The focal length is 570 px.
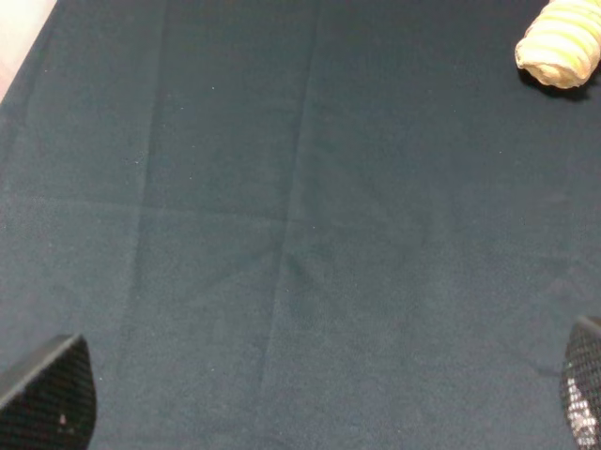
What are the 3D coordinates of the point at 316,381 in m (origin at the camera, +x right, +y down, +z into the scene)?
(0.010, 0.095, 0.340)

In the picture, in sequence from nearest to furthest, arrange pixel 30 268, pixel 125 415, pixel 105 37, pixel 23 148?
pixel 125 415 < pixel 30 268 < pixel 23 148 < pixel 105 37

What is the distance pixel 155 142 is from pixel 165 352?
0.532 feet

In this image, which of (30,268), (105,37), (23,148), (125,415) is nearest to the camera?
(125,415)

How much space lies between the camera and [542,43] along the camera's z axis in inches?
18.44

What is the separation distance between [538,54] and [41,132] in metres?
0.39

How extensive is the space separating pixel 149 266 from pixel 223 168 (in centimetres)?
9.2

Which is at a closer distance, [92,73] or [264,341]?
[264,341]

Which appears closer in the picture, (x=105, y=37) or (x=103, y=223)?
(x=103, y=223)

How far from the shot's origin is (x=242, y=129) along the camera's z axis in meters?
0.44

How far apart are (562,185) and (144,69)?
33.7 centimetres

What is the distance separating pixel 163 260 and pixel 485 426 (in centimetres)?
22.2

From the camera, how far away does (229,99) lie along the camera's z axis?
45.3cm

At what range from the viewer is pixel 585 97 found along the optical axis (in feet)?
1.58

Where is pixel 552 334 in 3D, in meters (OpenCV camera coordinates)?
(0.160, 0.071, 0.366)

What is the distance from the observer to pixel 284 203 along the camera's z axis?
1.327 ft

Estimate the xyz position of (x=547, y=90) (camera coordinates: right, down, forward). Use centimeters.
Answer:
(20.7, -11.0, 48.2)

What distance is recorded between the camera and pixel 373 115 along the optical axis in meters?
0.46

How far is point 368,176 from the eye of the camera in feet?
1.38

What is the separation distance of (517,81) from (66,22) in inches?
15.14

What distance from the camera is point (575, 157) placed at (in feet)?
1.46

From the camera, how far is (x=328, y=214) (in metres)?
0.40
